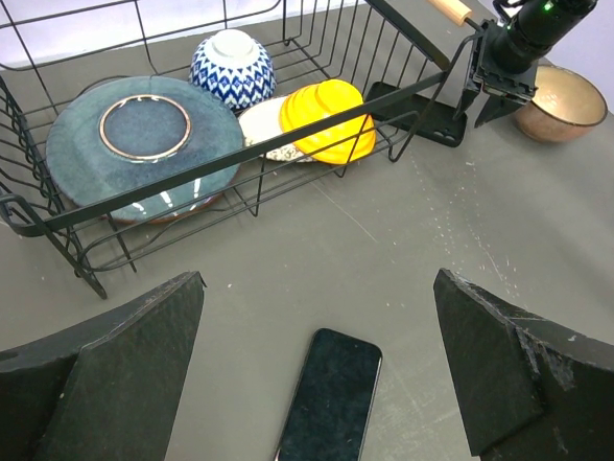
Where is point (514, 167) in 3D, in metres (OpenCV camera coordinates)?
(0.295, -0.089, 0.572)

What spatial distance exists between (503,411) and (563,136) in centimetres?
59.6

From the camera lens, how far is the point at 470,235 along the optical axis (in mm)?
499

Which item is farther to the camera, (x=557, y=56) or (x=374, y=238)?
(x=557, y=56)

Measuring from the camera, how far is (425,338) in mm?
421

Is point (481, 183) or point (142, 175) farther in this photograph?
point (481, 183)

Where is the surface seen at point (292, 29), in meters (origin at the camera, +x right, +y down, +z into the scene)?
(-0.023, -0.333, 0.673)

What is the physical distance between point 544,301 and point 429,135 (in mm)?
264

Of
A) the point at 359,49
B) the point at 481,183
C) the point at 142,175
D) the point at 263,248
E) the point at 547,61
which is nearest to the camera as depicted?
the point at 142,175

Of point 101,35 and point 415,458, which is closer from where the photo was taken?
point 415,458

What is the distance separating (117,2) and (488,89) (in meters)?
0.486

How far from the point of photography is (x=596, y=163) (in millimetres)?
600

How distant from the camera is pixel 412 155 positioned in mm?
558

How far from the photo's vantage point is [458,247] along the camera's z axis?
48.7 cm

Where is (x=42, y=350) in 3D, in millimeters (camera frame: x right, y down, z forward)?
(-51, 23, 79)

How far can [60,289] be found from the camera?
0.401m

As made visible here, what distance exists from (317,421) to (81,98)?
1.394ft

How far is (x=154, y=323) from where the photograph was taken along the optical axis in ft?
0.355

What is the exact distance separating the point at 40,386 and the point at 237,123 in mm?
454

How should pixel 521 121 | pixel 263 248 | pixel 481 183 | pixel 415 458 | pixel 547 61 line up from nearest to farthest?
pixel 415 458 < pixel 263 248 < pixel 481 183 < pixel 521 121 < pixel 547 61

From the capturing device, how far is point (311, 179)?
0.517 m

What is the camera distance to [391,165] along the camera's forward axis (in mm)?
543

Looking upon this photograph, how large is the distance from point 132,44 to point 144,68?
0.058 metres
